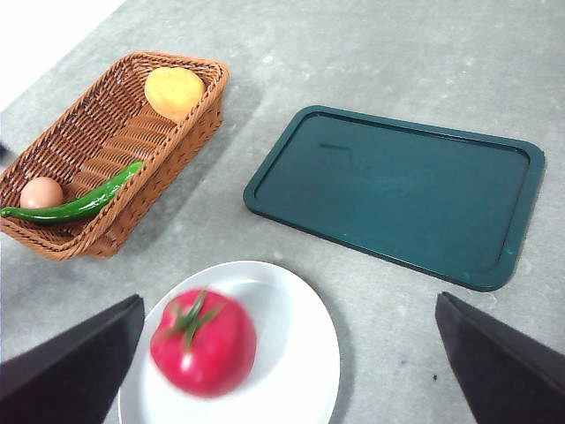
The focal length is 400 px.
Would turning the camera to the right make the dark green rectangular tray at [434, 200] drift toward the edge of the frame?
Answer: no
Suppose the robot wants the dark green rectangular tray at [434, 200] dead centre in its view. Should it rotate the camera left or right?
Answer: right
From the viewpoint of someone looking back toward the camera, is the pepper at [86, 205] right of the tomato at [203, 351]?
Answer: yes
